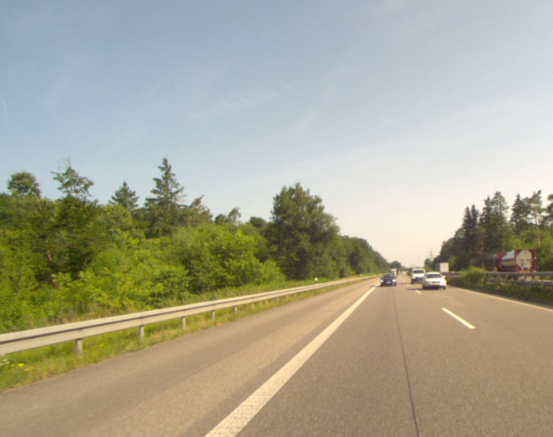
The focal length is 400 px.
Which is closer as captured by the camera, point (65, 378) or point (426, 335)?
point (65, 378)

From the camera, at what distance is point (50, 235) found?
57.9 meters

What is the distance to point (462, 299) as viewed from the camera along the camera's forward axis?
19561mm

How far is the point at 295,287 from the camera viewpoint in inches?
1146

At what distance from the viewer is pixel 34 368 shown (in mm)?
8056

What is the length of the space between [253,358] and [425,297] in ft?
55.3

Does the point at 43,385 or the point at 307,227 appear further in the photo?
the point at 307,227

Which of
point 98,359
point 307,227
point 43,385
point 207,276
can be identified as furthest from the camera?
point 307,227

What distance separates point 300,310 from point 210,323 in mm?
5840

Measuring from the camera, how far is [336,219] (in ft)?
229

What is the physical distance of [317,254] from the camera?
65.8 m

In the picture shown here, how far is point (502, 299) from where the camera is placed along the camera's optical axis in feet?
58.3

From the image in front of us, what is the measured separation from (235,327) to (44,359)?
5584 millimetres

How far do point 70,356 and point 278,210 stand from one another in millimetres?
63700

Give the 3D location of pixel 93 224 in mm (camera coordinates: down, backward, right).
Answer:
(1220, -55395, -20303)

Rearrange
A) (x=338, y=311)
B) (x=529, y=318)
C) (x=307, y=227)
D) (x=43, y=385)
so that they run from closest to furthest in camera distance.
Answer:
(x=43, y=385) < (x=529, y=318) < (x=338, y=311) < (x=307, y=227)

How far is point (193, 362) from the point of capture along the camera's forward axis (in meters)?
8.47

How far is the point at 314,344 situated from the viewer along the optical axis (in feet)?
30.6

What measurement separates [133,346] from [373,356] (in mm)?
5614

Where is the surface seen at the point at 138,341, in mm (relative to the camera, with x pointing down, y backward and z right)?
(2968, -10402, -3088)

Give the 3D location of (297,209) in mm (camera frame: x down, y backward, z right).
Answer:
(-1326, -67019, 4041)

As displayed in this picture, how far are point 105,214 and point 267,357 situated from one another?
63687mm
